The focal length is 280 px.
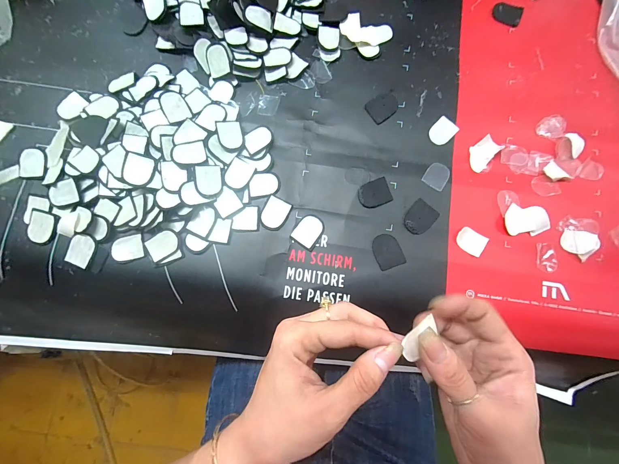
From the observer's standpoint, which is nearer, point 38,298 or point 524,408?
point 524,408

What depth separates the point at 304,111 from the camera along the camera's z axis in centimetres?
31.3

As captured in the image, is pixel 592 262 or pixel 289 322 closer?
pixel 289 322

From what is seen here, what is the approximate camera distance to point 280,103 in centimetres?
31.3

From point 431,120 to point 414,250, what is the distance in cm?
14.7

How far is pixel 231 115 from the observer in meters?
0.303

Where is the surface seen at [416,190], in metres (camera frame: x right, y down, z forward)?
(0.114, -0.044, 0.300)

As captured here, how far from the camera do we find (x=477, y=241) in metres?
0.288

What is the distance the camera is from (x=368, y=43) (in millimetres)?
322

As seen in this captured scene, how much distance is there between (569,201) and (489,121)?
4.64 inches

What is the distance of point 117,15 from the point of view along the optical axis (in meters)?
0.326

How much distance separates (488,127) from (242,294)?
0.321 metres

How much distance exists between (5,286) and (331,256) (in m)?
0.339

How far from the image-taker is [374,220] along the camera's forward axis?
0.295m

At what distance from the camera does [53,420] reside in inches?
35.24

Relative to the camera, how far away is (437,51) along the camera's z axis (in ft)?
1.073

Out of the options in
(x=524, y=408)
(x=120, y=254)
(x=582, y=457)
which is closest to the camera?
(x=524, y=408)

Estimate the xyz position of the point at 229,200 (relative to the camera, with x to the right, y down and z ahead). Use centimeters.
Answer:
(-8.2, -3.3, 28.9)

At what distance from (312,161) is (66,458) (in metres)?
1.232

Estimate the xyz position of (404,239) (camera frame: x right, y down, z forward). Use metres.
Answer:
(0.098, 0.008, 0.290)

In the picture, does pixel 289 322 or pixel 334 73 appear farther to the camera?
pixel 334 73

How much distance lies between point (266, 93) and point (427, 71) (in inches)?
7.27

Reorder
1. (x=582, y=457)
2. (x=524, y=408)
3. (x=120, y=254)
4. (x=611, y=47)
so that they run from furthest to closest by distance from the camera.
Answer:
(x=582, y=457)
(x=611, y=47)
(x=120, y=254)
(x=524, y=408)
